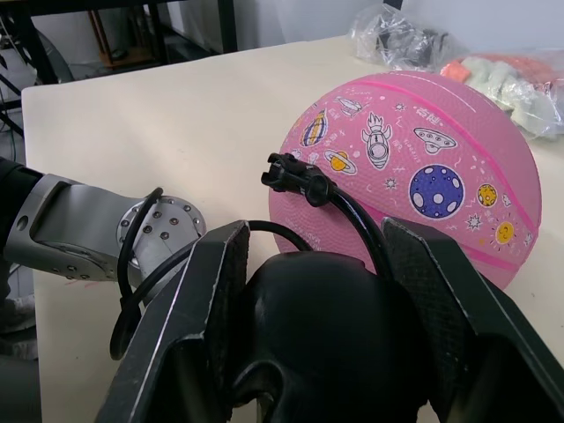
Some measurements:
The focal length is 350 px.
Judging from the image, how far is the surface at (257, 286) from the black fitting near (294, 176)? Roughly is fine. Tell me briefly.
Around 8 cm, point to point.
Need depth of the black fitting near (294, 176) from the camera. Roughly is fine. Tell me briefly.
Somewhere near 15 cm.
How far is it from the surface at (317, 146) over to the surface at (526, 224)? Roughly is fine. Tell me briefly.
Close to 12 cm.
Along the viewing direction, how far away is the surface at (526, 224)? Roughly is fine. Tell me briefly.
19 cm or so.
What is the distance between the surface at (90, 194) and the surface at (168, 216), measured point to point? Roughly is fine. Tell me briefly.
That's roughly 5 cm.
what is distance of the surface at (317, 146) to the camera
Roughly is fine. Tell me briefly.
18 cm, roughly.
What's the distance to the surface at (168, 216) from the camera position? Roughly is fine. Tell me briefly.
About 23 cm from the camera.
